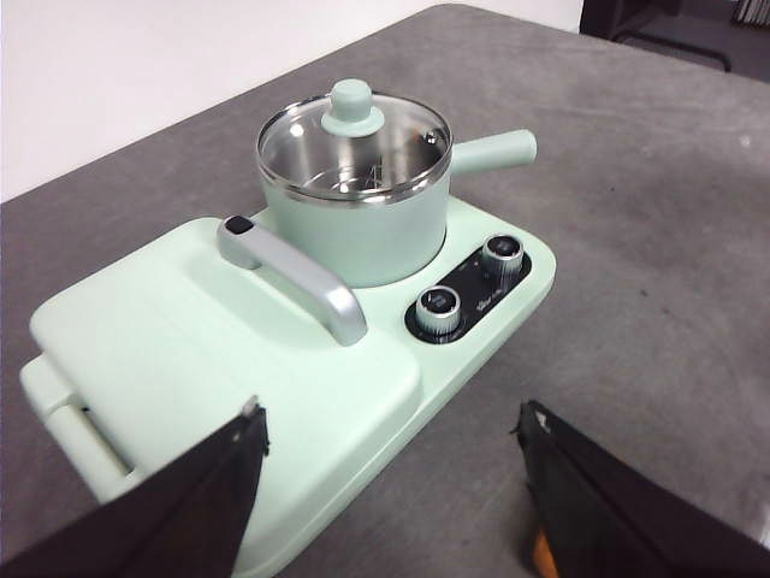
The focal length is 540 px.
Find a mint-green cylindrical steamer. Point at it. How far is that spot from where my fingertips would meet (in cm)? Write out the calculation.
Where the fingertips would meet: pixel (398, 420), depth ~ 12.3 cm
Mint-green cylindrical steamer: pixel (356, 161), depth ~ 44.0 cm
Ahead = object depth - fingertip depth = 44.0 - 12.3 = 31.7 cm
Right of the fingertips ~ -3.1 cm
Down from the fingertips ~ -13.2 cm
Distance = sqrt(ahead**2 + right**2 + down**2) = sqrt(31.7**2 + (-3.1)**2 + (-13.2)**2) = 34.5 cm
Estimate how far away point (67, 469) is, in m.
0.406
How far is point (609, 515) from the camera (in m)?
0.080
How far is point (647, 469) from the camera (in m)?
0.388
